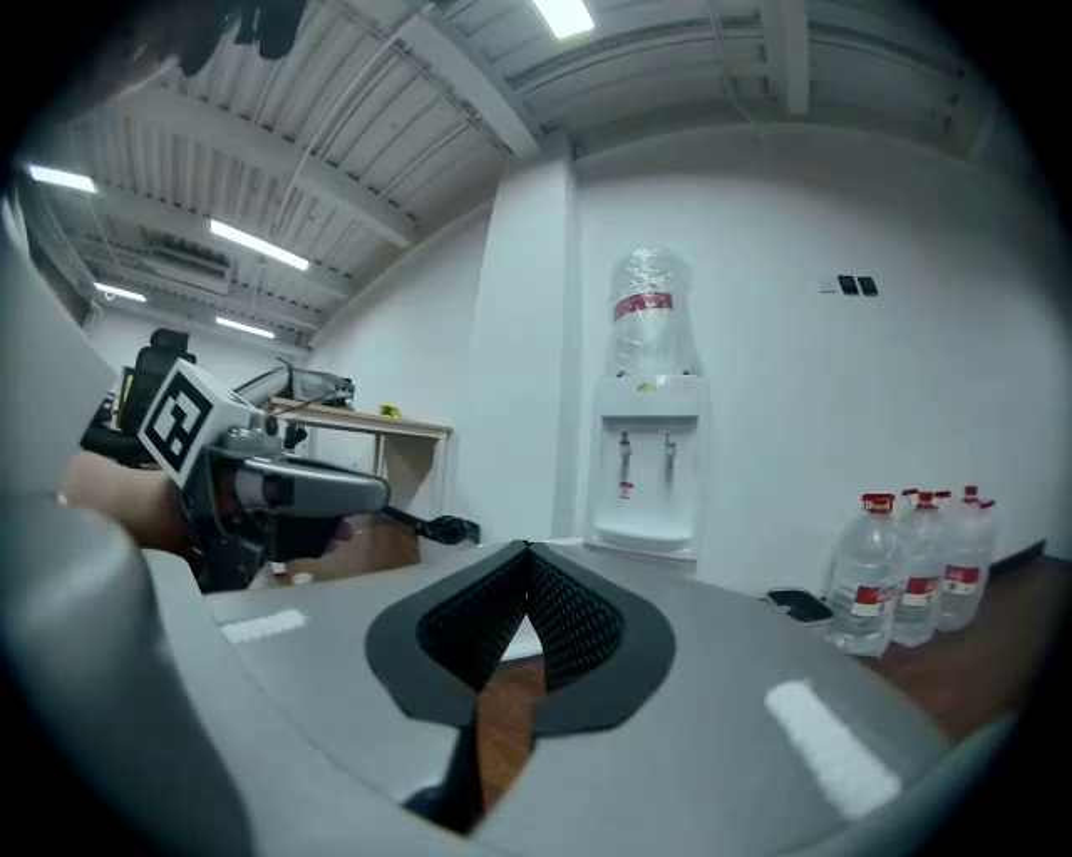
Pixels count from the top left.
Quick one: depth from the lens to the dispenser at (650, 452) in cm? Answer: Its depth is about 62.0cm.
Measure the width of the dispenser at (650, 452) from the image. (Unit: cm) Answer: Close to 29.4cm.
